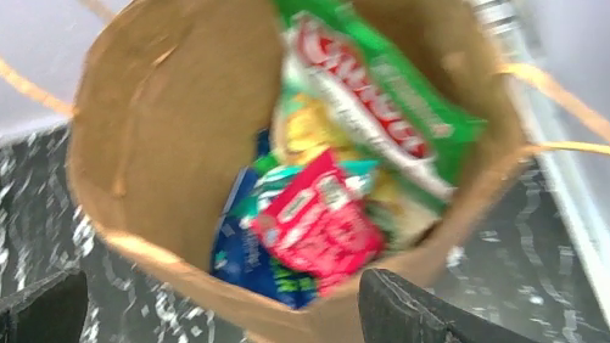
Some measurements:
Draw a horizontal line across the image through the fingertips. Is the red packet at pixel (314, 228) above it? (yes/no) Yes.
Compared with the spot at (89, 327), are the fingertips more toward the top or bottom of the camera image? The fingertips are nearer the top of the camera image than the spot at (89, 327).
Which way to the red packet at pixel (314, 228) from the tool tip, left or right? I'd say right.
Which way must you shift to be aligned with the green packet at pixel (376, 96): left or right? That's right.
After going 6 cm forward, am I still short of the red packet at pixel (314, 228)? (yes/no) yes
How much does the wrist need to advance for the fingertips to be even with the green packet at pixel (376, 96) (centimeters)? Around 17 cm forward.
